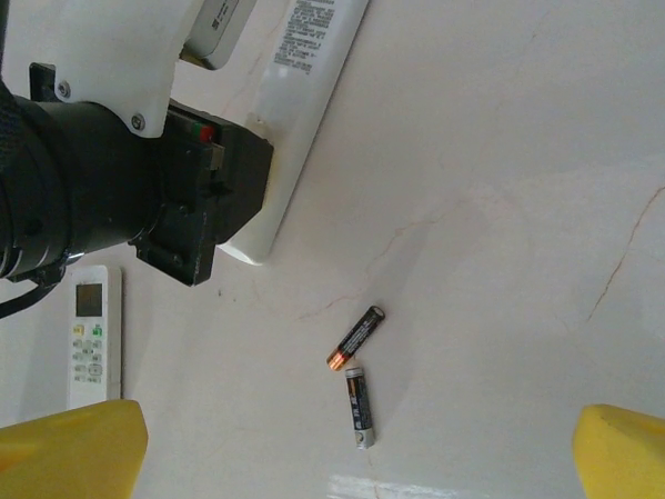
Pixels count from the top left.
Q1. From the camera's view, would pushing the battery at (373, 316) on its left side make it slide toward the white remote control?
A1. no

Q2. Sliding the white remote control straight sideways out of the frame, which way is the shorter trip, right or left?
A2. left

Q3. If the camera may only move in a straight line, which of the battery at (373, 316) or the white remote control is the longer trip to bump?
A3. the white remote control

